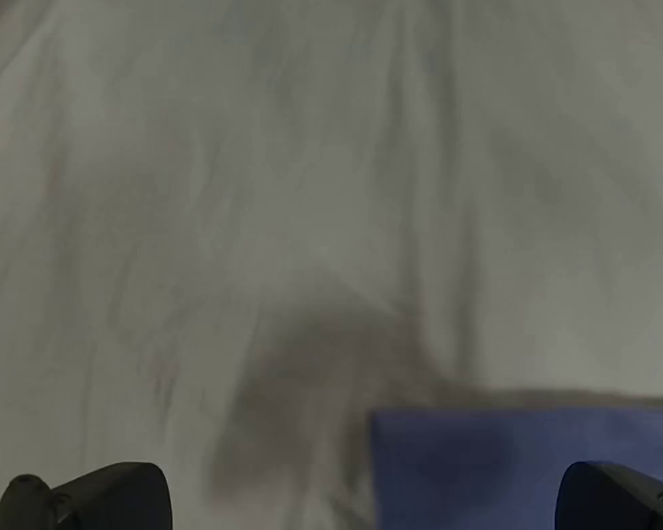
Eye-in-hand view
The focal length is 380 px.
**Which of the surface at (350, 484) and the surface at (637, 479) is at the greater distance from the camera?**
The surface at (350, 484).

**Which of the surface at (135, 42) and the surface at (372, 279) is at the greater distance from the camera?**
The surface at (135, 42).

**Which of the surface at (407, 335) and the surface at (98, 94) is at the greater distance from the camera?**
The surface at (98, 94).

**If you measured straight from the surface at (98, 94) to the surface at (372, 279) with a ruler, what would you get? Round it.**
Around 0.16 meters.

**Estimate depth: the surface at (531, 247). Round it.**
Around 0.15 meters.

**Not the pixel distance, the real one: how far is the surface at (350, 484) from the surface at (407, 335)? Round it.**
Around 0.05 meters.

